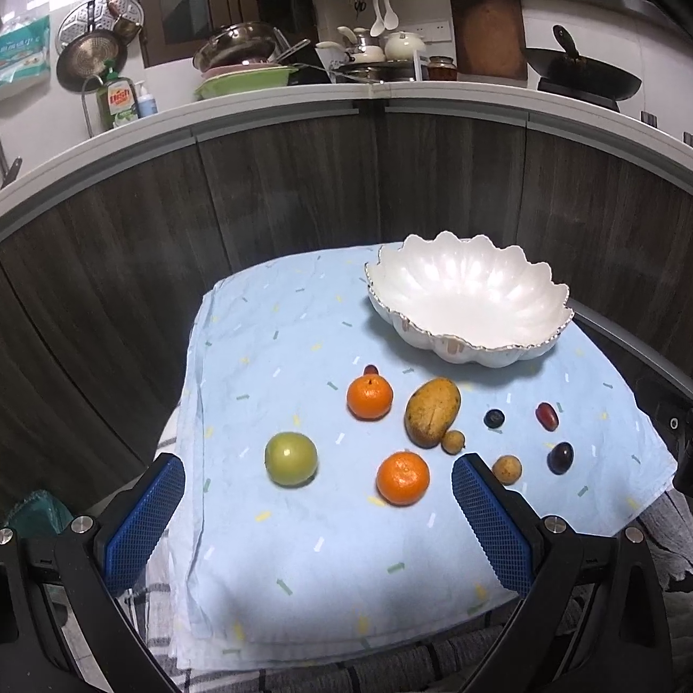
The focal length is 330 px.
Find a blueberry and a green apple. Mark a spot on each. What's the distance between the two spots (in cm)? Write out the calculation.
Blueberry: pixel (494, 419), depth: about 29.1 cm
Green apple: pixel (291, 459), depth: about 26.1 cm
Offset in the image plane: about 19.9 cm
Depth offset = 29.1 - 26.1 = 3.0 cm
Straight-line distance = sqrt(offset in the image plane^2 + depth offset^2) = sqrt(19.9^2 + 3.0^2) = 20.1 cm
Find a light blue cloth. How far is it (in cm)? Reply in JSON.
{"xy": [322, 533], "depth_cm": 24.5}
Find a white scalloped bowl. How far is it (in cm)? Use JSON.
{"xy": [469, 304], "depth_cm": 43.7}
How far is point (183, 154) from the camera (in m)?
0.443
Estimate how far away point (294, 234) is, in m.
0.684
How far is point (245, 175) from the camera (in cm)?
53.8
